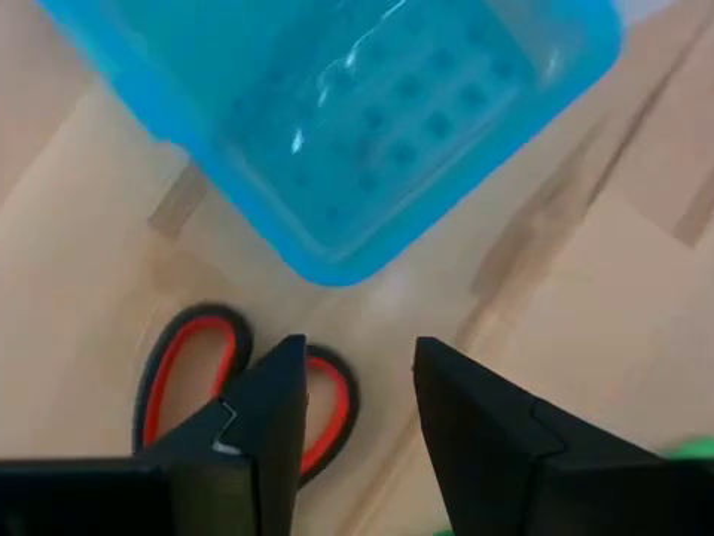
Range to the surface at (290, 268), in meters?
About 0.174 m

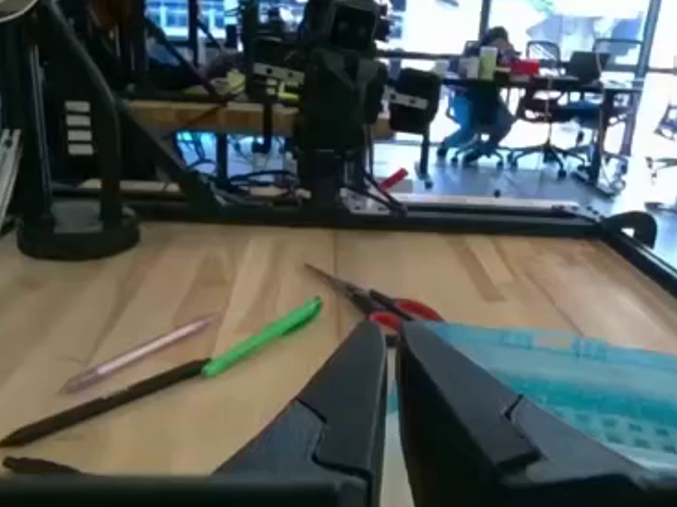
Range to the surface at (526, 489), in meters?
About 0.052 m

